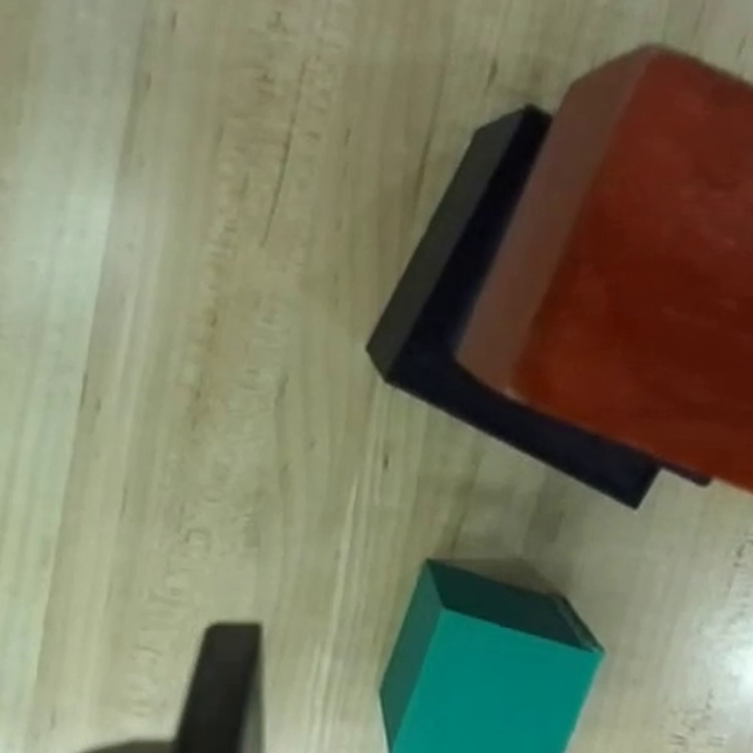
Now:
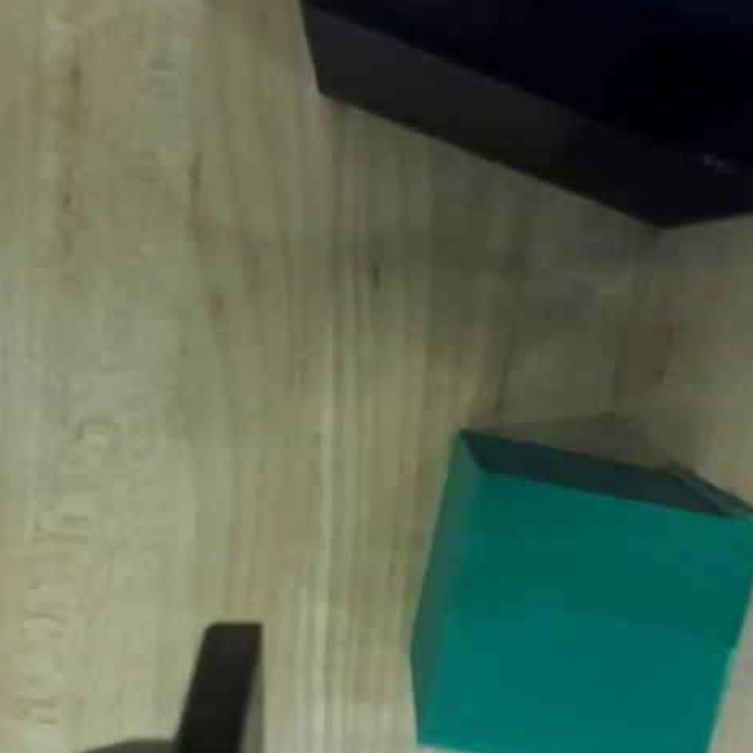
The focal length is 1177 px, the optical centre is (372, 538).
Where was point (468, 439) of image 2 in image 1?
[430, 564]
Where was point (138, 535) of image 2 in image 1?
[215, 604]
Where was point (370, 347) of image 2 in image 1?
[376, 504]
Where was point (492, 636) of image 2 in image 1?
[439, 702]
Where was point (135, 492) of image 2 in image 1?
[217, 577]
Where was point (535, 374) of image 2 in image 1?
[477, 530]
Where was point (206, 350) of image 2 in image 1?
[273, 495]
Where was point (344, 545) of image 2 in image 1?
[345, 622]
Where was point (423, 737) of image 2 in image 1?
out of view
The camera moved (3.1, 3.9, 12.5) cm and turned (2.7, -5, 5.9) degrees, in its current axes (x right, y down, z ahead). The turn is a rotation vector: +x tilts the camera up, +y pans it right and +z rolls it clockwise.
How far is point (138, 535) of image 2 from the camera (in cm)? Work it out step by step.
Match in image 1: (215, 604)
Lens distortion: small
With the camera's turn undone = (215, 604) rotated by (-2.7, 5, -5.9) degrees = (328, 670)
Parallax in x = 328 − 138 = 190 px
Pixels from centre = 328 − 372 = -44 px
Depth = (focal length × move right − pixels from centre × move ahead) / parallax = (1177 × 3.1 − (-44) × 12.5) / 190 = (3648.7 − (-550)) / 190 = 4198.7 / 190 = 22.1 cm
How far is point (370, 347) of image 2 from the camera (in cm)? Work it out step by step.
Match in image 1: (376, 504)
Lens distortion: small
With the camera's turn undone = (376, 504) rotated by (-2.7, 5, -5.9) degrees = (478, 554)
Parallax in y = 554 − 347 = 207 px
Pixels from centre = 554 − 538 = 16 px
Depth = (focal length × move down − pixels from centre × move ahead) / parallax = (1177 × 3.9 − 16 × 12.5) / 207 = (4590.3 − 200) / 207 = 4390.3 / 207 = 21.2 cm
